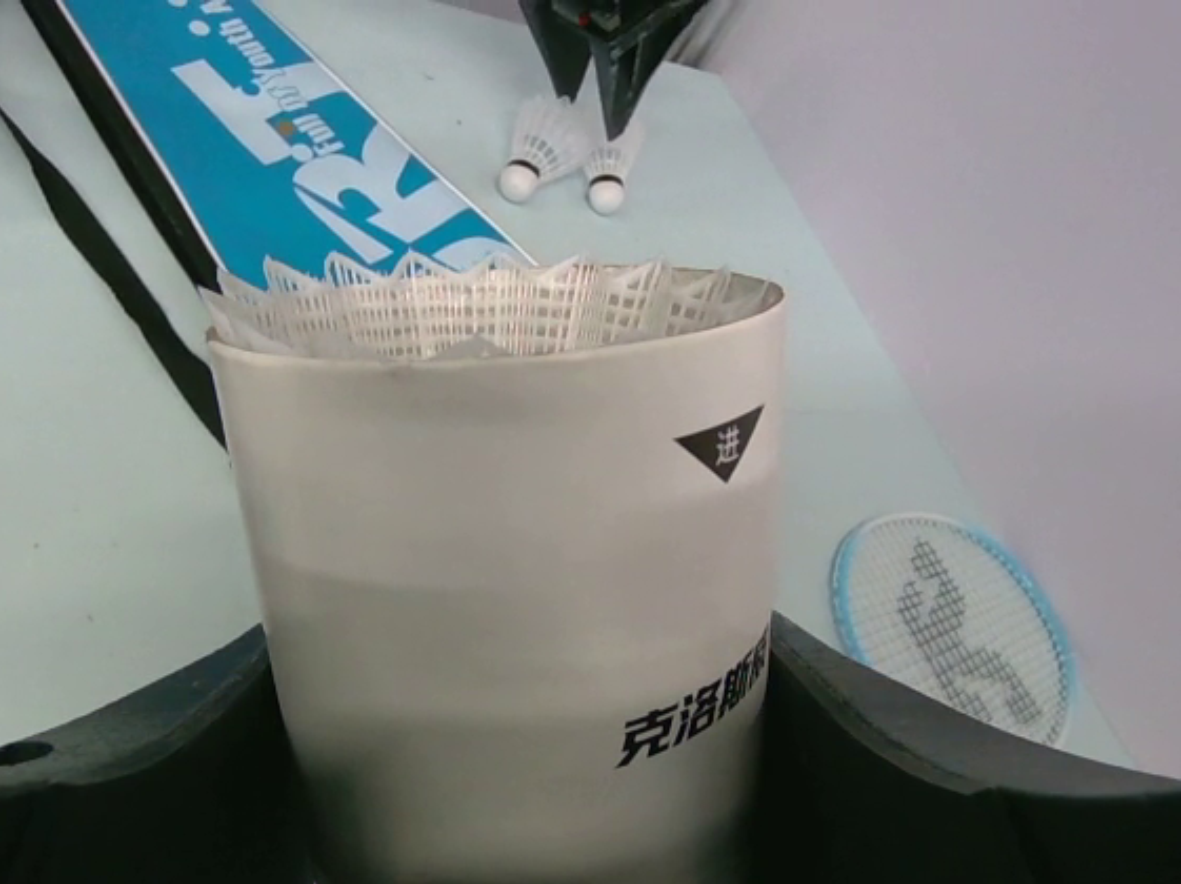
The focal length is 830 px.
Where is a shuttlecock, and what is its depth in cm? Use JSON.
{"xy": [550, 146], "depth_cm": 63.9}
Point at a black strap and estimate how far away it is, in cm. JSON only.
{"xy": [81, 226], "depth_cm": 42.2}
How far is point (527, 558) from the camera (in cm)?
7.3
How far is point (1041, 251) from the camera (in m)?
0.624
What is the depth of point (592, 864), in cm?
8.9
